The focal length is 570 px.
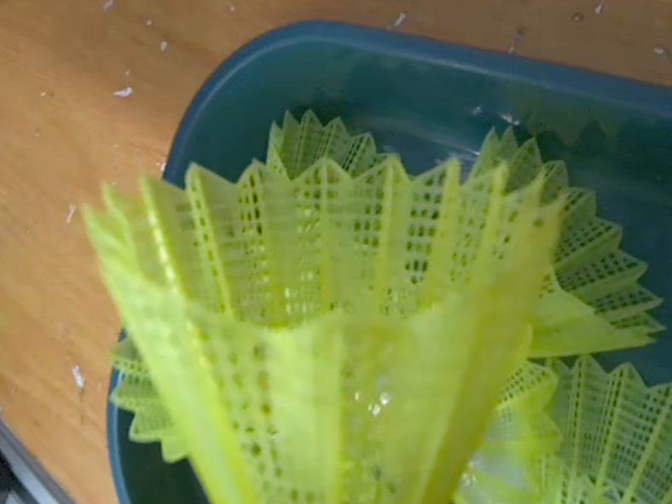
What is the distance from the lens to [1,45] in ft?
1.035

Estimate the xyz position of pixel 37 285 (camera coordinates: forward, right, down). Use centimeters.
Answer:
(29.9, -15.9, 1.6)

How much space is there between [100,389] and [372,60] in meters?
0.208

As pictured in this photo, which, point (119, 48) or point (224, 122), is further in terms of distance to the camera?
point (119, 48)

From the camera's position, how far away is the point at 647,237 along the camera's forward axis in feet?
0.588

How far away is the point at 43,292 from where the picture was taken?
297mm

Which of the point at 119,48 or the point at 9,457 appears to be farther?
the point at 9,457

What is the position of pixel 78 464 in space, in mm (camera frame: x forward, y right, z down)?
(285, -127, 96)

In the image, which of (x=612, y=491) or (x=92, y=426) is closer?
(x=612, y=491)

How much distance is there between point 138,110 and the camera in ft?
0.881

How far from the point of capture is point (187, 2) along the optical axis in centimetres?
25.6

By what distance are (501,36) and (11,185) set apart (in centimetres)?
26.7

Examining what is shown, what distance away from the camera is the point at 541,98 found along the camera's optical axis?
13.9 centimetres

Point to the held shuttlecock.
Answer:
(323,379)

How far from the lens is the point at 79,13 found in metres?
0.287

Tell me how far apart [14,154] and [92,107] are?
0.064 metres

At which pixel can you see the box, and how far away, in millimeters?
[632,90], 124 millimeters

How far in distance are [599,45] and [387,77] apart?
73mm

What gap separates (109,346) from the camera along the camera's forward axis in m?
0.275
